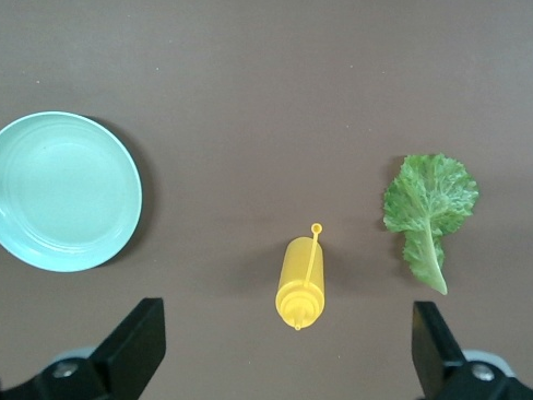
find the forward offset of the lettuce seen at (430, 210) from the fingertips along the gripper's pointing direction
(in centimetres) 35.6
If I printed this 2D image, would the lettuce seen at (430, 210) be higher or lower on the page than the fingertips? higher
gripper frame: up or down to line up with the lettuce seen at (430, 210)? down
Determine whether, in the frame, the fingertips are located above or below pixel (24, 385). above
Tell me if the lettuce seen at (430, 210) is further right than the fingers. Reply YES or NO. YES
